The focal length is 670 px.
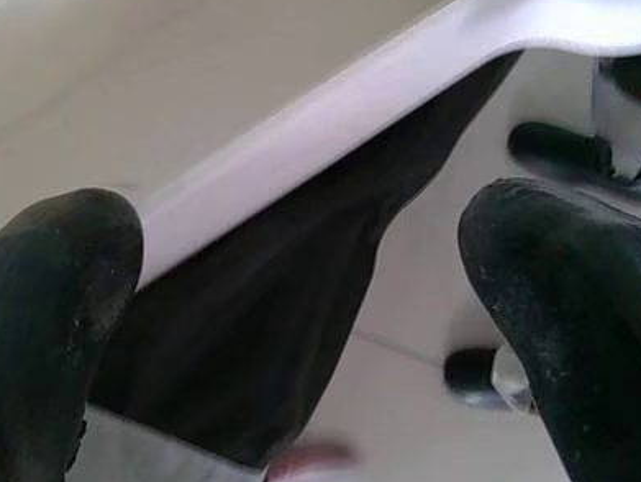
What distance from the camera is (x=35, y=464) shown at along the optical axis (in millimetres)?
66

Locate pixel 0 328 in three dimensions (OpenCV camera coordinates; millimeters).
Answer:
(-31, 8, 62)

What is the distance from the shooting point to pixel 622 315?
70mm

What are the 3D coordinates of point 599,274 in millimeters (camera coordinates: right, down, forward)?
(29, 3, 74)

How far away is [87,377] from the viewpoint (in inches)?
3.14

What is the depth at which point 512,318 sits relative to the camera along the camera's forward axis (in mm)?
93

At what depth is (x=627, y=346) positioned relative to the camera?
0.070 meters

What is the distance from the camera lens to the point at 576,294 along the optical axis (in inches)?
3.04

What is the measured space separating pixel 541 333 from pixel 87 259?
0.184ft

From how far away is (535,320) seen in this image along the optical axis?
87 millimetres

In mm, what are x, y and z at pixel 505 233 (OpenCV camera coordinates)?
(25, -1, 94)

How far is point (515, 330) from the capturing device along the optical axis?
0.093 meters

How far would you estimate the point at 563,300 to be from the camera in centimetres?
8.0
